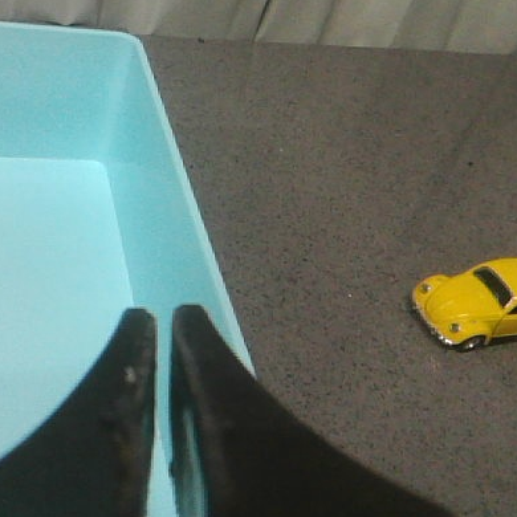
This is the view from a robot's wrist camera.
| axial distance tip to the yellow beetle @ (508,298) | 25.7 centimeters |
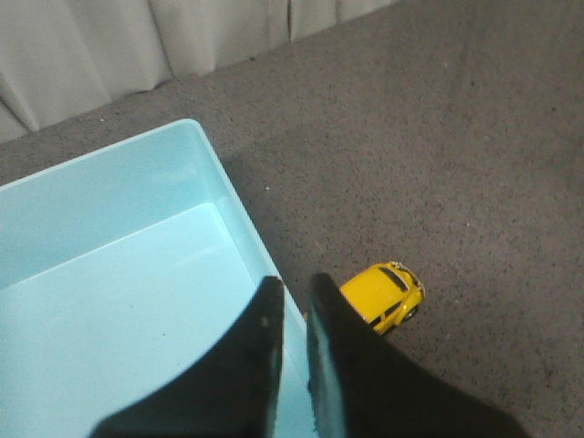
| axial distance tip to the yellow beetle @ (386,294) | 18.7 centimeters |
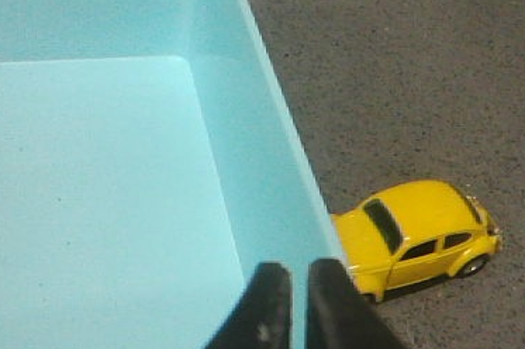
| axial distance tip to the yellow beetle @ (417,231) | 19.0 centimeters |
